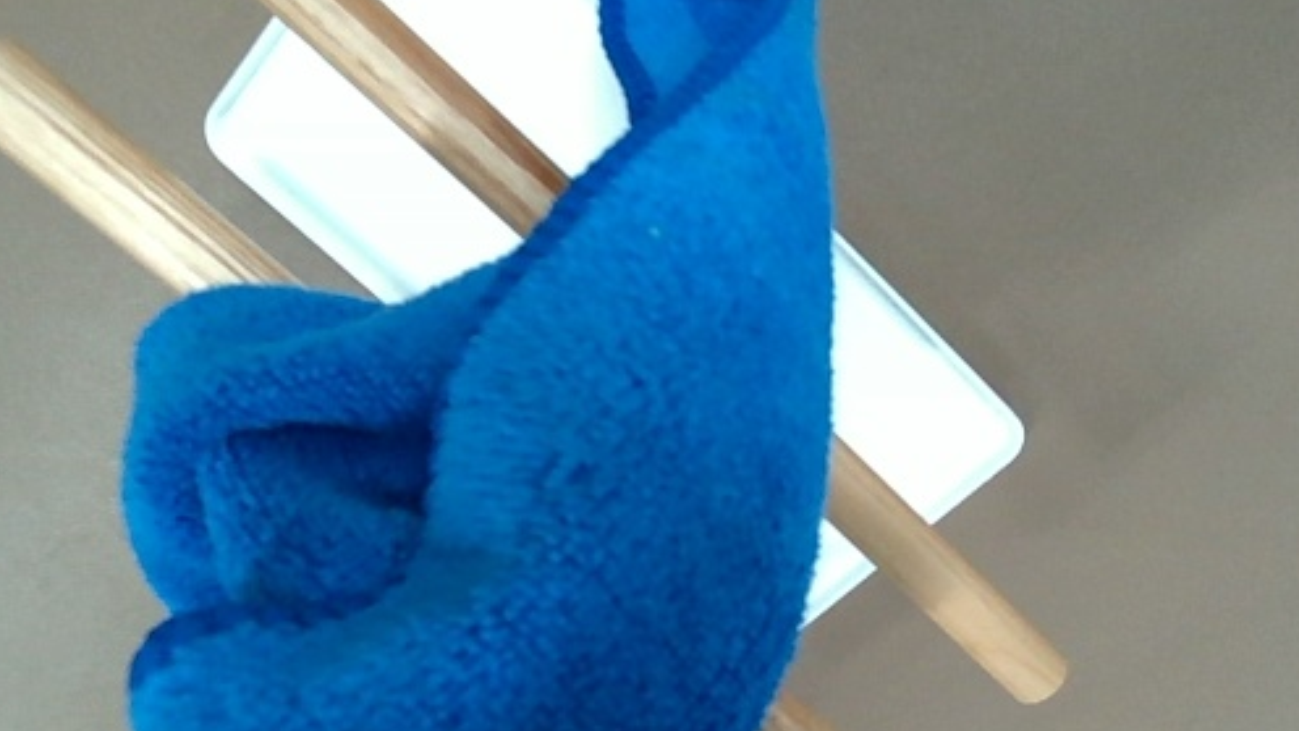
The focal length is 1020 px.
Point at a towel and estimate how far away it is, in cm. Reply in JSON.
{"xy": [475, 538], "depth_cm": 9.4}
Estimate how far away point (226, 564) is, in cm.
10.2
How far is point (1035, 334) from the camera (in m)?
0.300
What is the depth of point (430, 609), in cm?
9.0
